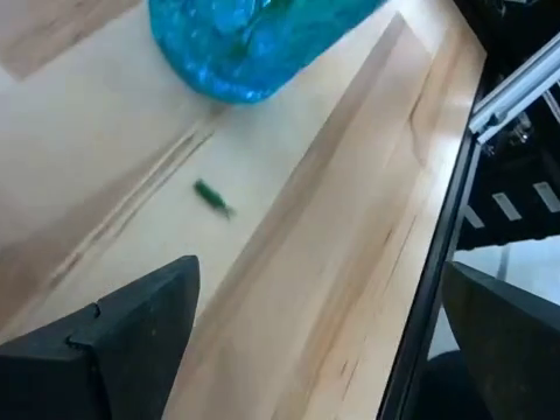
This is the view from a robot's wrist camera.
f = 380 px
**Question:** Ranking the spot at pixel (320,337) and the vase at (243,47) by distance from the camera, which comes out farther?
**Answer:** the spot at pixel (320,337)

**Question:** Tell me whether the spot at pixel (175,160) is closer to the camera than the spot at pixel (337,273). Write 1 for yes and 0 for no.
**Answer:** 1

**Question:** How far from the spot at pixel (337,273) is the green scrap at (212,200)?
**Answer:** 6.6 cm

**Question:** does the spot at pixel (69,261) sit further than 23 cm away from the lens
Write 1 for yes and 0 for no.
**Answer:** 0

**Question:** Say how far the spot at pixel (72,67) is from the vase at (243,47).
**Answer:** 5.6 cm

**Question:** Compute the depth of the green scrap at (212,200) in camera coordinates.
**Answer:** 14.1 cm

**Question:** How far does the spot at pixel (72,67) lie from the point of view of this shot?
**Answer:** 12.4 cm

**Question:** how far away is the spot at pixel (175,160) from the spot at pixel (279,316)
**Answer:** 7.0 cm

